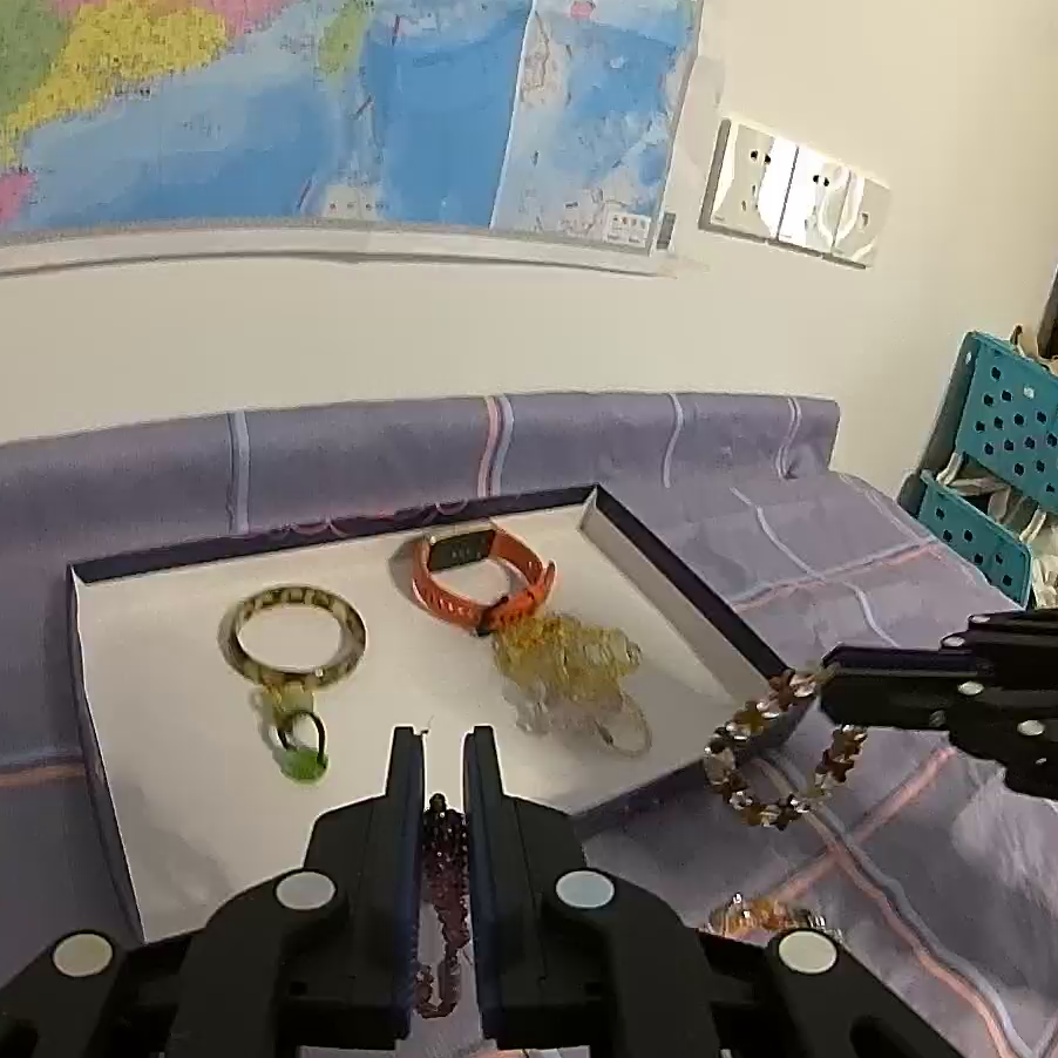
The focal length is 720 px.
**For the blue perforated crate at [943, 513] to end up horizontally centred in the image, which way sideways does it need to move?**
left

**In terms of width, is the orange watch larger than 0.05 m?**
yes

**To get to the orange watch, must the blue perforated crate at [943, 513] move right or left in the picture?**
left

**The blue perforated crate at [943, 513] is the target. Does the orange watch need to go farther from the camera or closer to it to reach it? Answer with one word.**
farther

